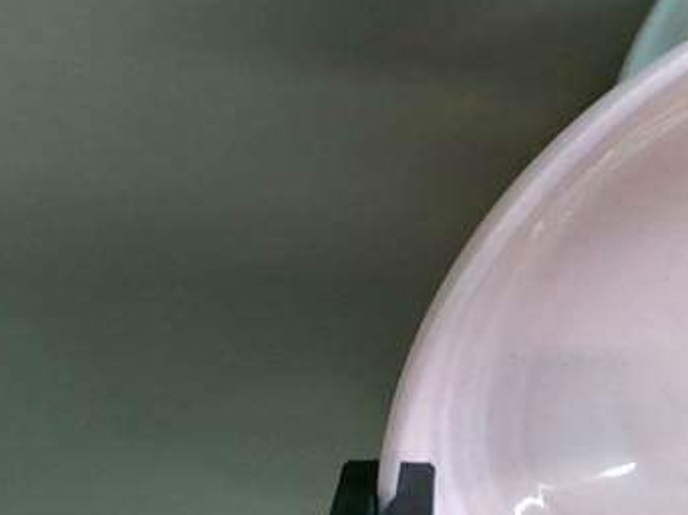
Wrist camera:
Along the viewing direction, how far away is the spot at <1, 250>? No need to be exact. Answer in a sentence.
In this image, the depth of the spot at <1, 250> is roughly 0.25 m.
i need the depth for the spot at <431, 220>
No need to be exact. Answer in a sentence.
Measured from the camera, the spot at <431, 220> is 0.24 m away.
Next: the spot at <602, 435> or the spot at <347, 258>, which is closer to the camera? Answer in a sentence.
Of the spot at <602, 435> and the spot at <347, 258>, nearest the camera position is the spot at <602, 435>.
Of the spot at <95, 361> and the spot at <483, 121>, which lies nearer to the camera? Answer in a sentence.
When the spot at <95, 361> and the spot at <483, 121> are compared by distance to the camera, the closer is the spot at <483, 121>.
